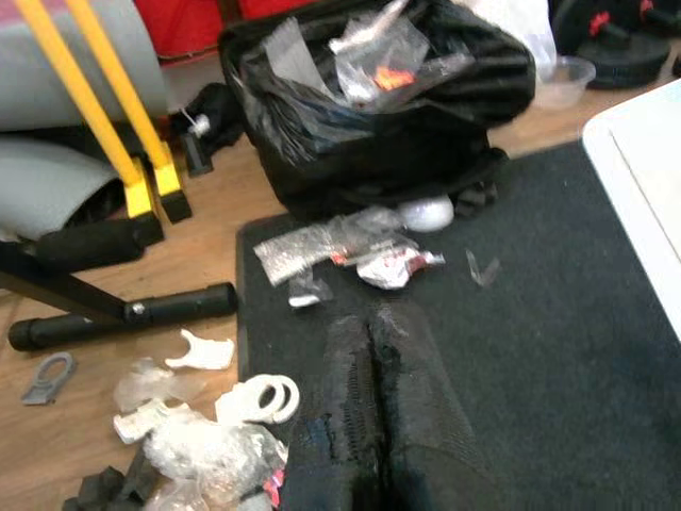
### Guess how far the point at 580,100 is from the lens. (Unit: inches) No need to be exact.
~40 in

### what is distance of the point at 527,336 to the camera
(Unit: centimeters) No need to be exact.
~58 cm

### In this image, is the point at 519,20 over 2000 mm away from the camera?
no

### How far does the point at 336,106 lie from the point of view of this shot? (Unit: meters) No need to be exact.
~0.62 m

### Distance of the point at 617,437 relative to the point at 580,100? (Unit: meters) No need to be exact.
~0.82 m

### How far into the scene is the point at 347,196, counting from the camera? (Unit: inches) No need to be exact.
~29 in

